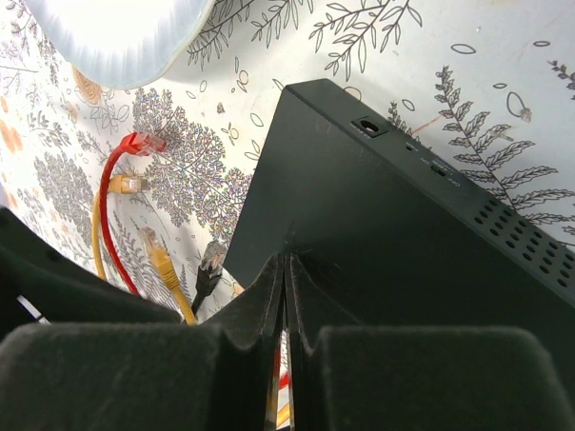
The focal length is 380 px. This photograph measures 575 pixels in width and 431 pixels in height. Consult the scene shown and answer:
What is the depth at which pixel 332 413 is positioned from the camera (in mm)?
31

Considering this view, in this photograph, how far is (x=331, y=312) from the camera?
88mm

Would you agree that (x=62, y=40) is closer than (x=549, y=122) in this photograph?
No

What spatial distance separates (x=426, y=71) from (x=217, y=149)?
0.12 metres

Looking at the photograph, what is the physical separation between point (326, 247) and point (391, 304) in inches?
1.17

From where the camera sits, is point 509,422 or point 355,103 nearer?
point 509,422

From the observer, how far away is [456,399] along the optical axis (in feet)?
0.10

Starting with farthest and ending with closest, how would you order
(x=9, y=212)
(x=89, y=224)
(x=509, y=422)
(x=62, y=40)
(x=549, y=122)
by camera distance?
1. (x=89, y=224)
2. (x=9, y=212)
3. (x=62, y=40)
4. (x=549, y=122)
5. (x=509, y=422)

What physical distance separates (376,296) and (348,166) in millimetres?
45

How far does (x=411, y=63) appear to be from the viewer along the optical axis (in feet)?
0.39

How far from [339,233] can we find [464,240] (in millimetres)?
41

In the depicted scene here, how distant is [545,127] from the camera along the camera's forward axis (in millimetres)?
102

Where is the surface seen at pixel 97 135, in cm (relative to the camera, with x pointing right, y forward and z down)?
(-14.6, 28.6, -6.2)

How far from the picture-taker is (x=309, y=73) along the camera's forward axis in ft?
0.47

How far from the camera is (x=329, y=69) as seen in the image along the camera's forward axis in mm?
138

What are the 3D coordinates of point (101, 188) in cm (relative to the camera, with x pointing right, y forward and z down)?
(-14.3, 28.7, -2.0)

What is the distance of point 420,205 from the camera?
4.17 inches

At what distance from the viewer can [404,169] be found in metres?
0.11

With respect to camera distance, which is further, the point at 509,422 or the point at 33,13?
the point at 33,13

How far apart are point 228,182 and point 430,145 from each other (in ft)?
0.36

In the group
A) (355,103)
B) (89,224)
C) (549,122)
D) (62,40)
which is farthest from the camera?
(89,224)

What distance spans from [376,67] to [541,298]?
0.09 meters

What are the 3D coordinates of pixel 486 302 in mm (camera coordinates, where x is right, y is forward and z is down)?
(55, 103, 24)
